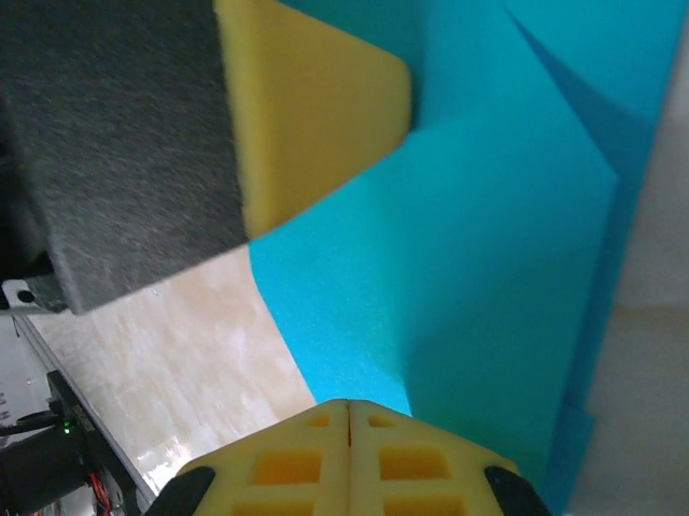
1. From the camera, how far is point (23, 372)? Round it. Use a full sentence.
Point (23, 372) appears at a camera distance of 62 centimetres.
2. For point (121, 496) and point (595, 364), which is farther from the camera? Use a full sentence.
Ranking point (121, 496) and point (595, 364) by depth, the farther comes out as point (121, 496).
3. How far is point (376, 196) from where the picture was taken? Round it. Use a full sentence.
The estimated depth of point (376, 196) from the camera is 10 centimetres.
4. Out of point (640, 257) and point (419, 367), which is closer in? Use a full sentence.
Measured from the camera, the closer of point (640, 257) and point (419, 367) is point (640, 257).
5. Estimate the distance from the camera to point (540, 176). Round it. Use a full sentence.
Point (540, 176) sits 7 centimetres from the camera.
